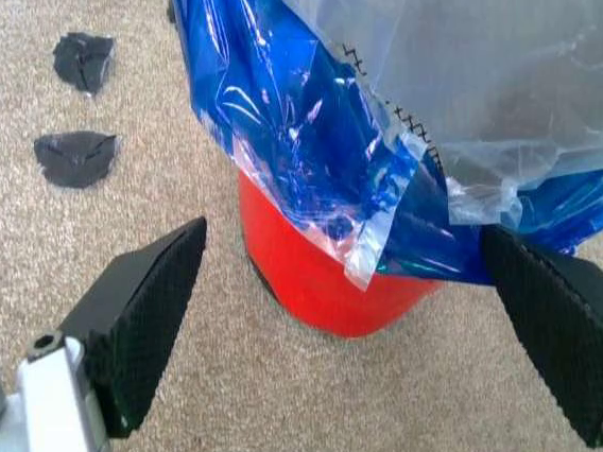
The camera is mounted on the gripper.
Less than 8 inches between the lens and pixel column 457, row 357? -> Nope
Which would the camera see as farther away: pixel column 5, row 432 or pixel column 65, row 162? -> It's pixel column 65, row 162.
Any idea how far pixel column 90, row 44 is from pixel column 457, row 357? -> ~17 inches
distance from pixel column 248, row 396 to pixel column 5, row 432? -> Around 8 inches, point to point.
